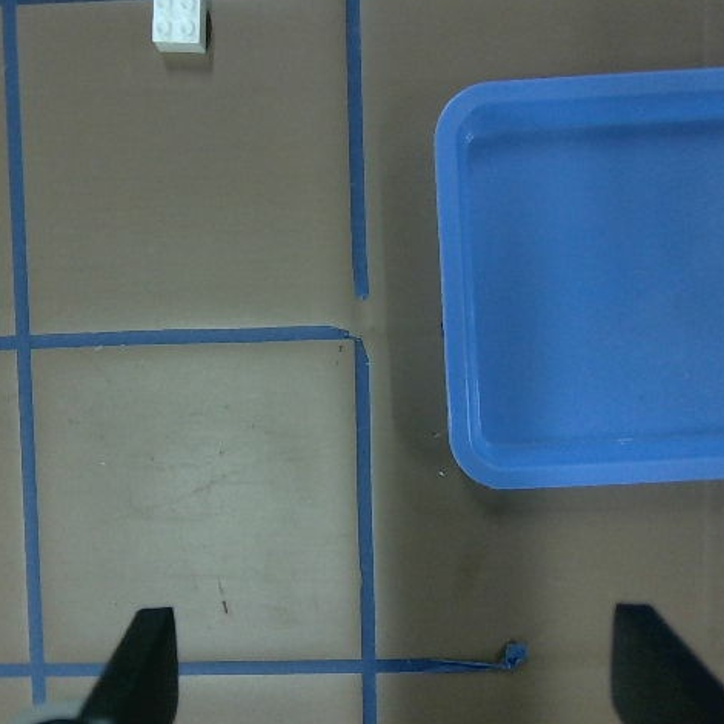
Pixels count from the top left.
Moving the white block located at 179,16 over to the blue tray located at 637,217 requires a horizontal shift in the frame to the right.
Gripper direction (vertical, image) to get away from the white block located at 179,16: down.
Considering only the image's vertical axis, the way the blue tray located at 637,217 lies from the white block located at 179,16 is down.
